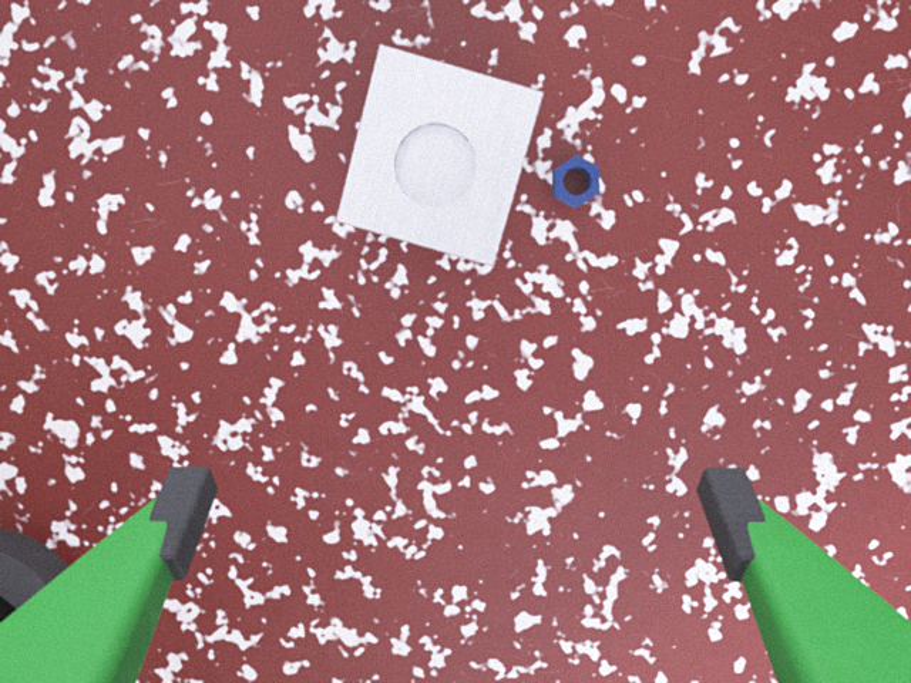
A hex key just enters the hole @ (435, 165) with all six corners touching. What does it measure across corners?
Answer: 32 mm
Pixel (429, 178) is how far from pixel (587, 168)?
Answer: 73 mm
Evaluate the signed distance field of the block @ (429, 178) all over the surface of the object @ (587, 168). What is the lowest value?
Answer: 15 mm
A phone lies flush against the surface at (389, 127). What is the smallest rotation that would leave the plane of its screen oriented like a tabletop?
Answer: 0°
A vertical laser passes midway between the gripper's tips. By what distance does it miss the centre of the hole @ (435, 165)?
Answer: 78 mm
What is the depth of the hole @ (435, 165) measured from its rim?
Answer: 6 mm
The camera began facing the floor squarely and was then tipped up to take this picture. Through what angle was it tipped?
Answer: 9°
